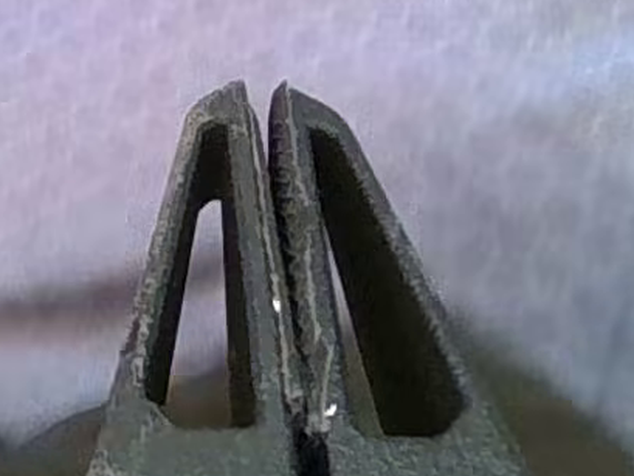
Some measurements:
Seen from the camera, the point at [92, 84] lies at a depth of 197 millimeters.
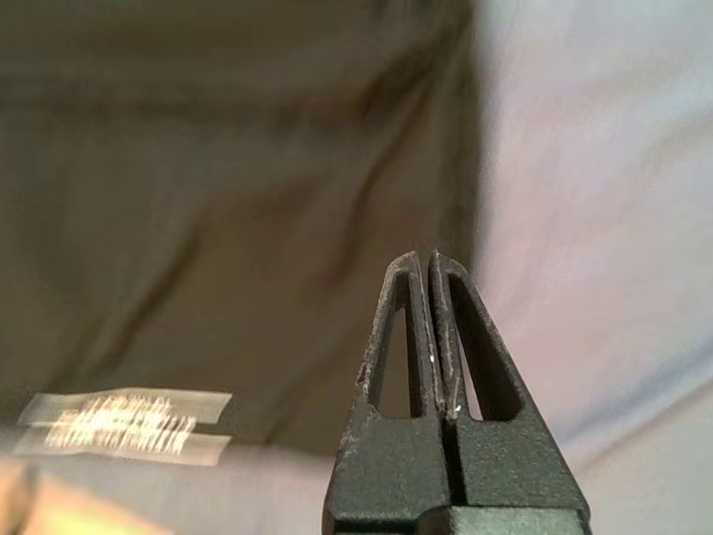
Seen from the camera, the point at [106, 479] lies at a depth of 367 millimeters.
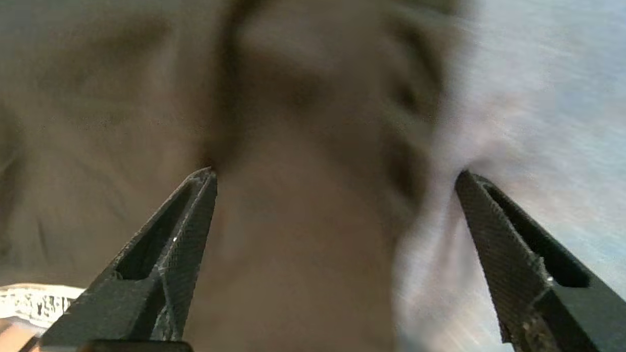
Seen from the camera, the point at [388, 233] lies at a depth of 144 millimeters.
